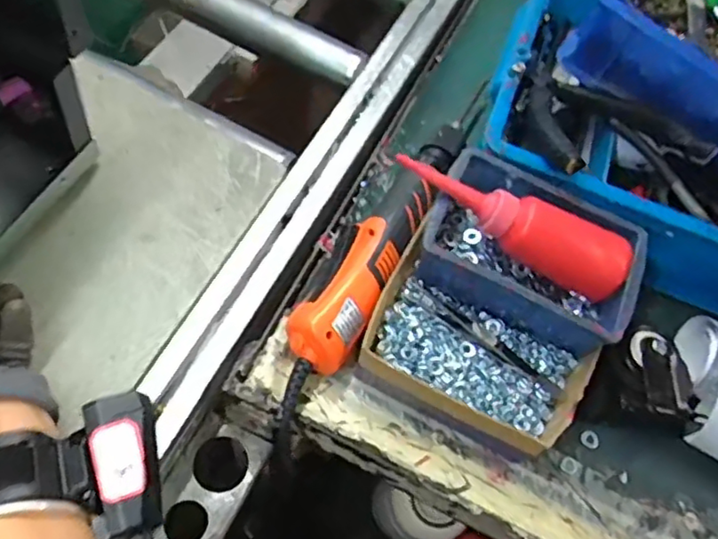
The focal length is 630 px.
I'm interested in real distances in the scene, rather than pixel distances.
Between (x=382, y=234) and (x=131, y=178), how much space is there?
0.680ft

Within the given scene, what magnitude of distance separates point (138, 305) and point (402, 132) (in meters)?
0.262

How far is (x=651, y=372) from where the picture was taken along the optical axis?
17.29 inches

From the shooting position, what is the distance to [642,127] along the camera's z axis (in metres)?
0.491

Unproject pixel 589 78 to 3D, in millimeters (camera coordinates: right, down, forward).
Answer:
(190, -157, 524)

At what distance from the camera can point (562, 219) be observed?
0.424 meters

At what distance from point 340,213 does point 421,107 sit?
0.145 m

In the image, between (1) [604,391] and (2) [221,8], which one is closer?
(1) [604,391]

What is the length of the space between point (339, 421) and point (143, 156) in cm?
26.5

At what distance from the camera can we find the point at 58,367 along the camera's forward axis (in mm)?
416

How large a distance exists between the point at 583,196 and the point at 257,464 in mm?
307

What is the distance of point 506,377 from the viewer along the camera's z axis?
1.409ft

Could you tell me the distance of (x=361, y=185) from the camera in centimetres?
51.6

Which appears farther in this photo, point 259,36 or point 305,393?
point 259,36

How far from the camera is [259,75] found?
1.177 meters

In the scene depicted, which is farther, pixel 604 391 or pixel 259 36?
pixel 259 36

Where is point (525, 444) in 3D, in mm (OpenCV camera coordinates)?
(106, 111, 403)

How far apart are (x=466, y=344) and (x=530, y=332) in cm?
4.9

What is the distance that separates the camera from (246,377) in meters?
0.424

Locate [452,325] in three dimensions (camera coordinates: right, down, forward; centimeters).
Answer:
(6.4, 3.8, 43.4)

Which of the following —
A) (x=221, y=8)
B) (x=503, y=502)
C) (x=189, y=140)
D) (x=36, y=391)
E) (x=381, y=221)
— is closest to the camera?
(x=36, y=391)

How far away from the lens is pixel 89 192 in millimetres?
485

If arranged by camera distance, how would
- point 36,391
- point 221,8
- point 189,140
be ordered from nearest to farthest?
point 36,391 < point 189,140 < point 221,8
